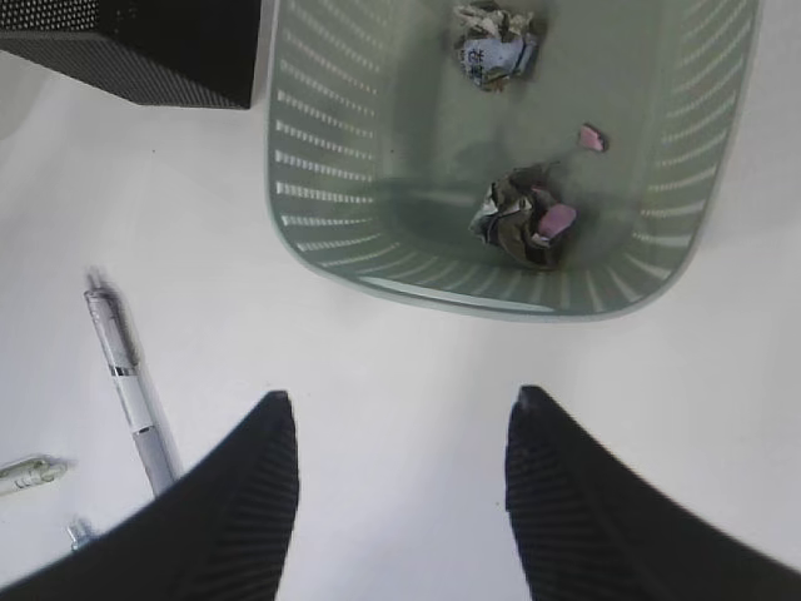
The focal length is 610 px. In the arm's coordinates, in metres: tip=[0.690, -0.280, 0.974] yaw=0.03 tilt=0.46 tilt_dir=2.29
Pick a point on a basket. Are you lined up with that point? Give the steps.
Basket: pixel (501, 294)
Going straight down, the gripper lands at: (501, 302)
Offset right in the picture ≈ 0.007 m
Offset up in the picture ≈ 0.010 m
Picture right, in the arm's axes = (cos(yaw), sin(yaw)) = (cos(0.03), sin(0.03)) = (1.000, 0.030)
Picture up, in the arm's axes = (-sin(yaw), cos(yaw)) = (-0.030, 1.000)
Move = offset right * picture right + offset up * picture up = 0.007 * (1.000, 0.030) + 0.010 * (-0.030, 1.000) = (0.007, 0.010) m
Goal = tip + move = (0.690, -0.280) + (0.007, 0.010) = (0.697, -0.270) m
Distance to move = sqrt(0.007^2 + 0.010^2) = 0.012 m
Lined up (within 0.02 m)? 0.012 < 0.02, so yes
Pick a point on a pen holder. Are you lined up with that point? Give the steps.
Pen holder: pixel (138, 43)
Going straight down, the gripper lands at: (501, 302)
Offset right in the picture ≈ -0.134 m
Offset up in the picture ≈ 0.107 m
Picture right, in the arm's axes = (cos(yaw), sin(yaw)) = (cos(0.03), sin(0.03)) = (1.000, 0.030)
Picture up, in the arm's axes = (-sin(yaw), cos(yaw)) = (-0.030, 1.000)
Move = offset right * picture right + offset up * picture up = -0.134 * (1.000, 0.030) + 0.107 * (-0.030, 1.000) = (-0.137, 0.103) m
Goal = tip + move = (0.690, -0.280) + (-0.137, 0.103) = (0.553, -0.177) m
Distance to move = sqrt((-0.137)^2 + 0.103^2) = 0.171 m
Lined up (within 0.02 m)? 0.171 >= 0.02, so no
